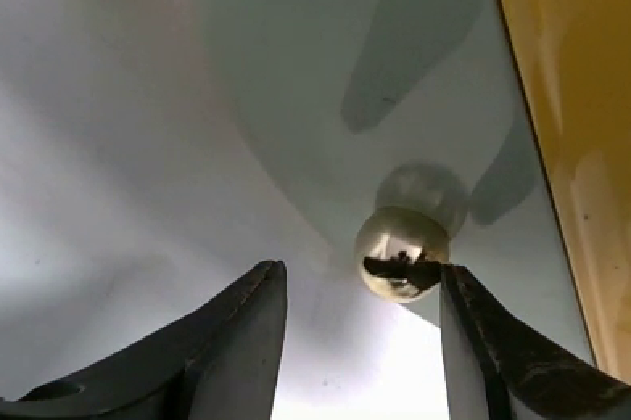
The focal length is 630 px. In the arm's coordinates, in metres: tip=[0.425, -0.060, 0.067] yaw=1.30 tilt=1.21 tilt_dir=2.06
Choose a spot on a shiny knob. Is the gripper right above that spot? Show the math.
Shiny knob: pixel (401, 248)
Going straight down, the gripper lands at: (361, 276)
Gap right in the image ~ -0.002 m
Gap up in the image ~ 0.009 m
Image right, in the arm's axes = (cos(yaw), sin(yaw)) = (cos(1.30), sin(1.30)) = (0.267, 0.964)
Image up, in the arm's axes = (-sin(yaw), cos(yaw)) = (-0.964, 0.267)
Move = gap right * image right + gap up * image up = -0.002 * (0.267, 0.964) + 0.009 * (-0.964, 0.267) = (-0.009, 0.000) m
Target = tip + move = (0.425, -0.060) + (-0.009, 0.000) = (0.416, -0.060) m
Distance to move = sqrt((-0.009)**2 + 0.000**2) = 0.009 m
Lined up (within 0.02 m)? 0.009 < 0.02, so yes
